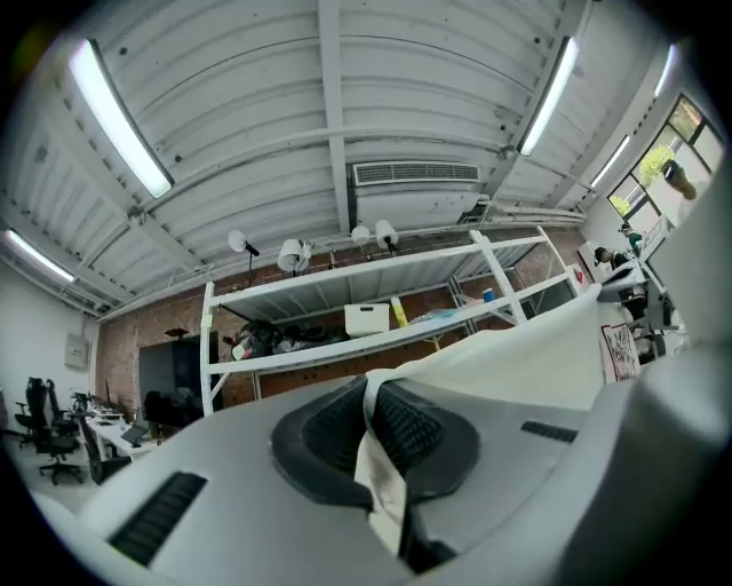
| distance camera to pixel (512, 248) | 1.22m |
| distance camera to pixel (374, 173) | 1.20m |
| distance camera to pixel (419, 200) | 1.47m |
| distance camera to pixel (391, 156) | 1.31m |
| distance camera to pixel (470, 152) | 1.32m |
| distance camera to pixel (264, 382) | 1.26m |
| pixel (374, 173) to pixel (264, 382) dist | 1.95m |
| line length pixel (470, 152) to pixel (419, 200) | 0.83m |
